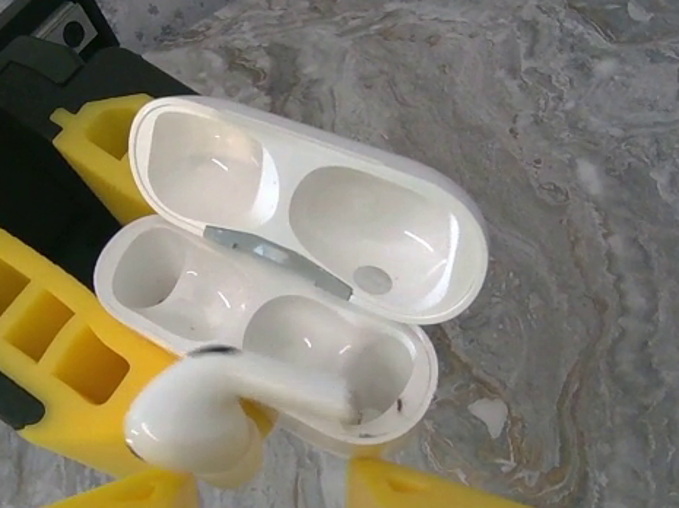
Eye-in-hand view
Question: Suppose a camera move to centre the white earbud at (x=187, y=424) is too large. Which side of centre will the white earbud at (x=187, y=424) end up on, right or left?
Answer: right

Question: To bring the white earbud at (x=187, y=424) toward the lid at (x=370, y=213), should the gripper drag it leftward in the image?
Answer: no

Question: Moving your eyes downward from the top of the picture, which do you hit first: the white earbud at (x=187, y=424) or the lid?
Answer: the lid

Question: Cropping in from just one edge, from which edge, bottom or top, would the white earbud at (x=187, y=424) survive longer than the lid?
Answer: top

